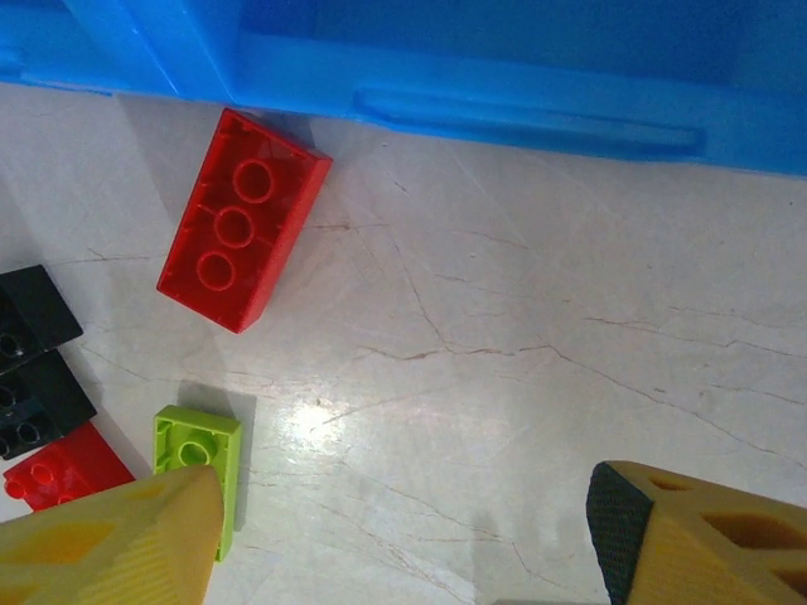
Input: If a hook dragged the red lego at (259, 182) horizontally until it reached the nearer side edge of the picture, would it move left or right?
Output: left
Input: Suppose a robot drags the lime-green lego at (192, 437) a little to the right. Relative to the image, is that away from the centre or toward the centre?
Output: toward the centre
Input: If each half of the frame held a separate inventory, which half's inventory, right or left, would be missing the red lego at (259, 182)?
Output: right
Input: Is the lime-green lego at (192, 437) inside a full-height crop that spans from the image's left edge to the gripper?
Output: yes
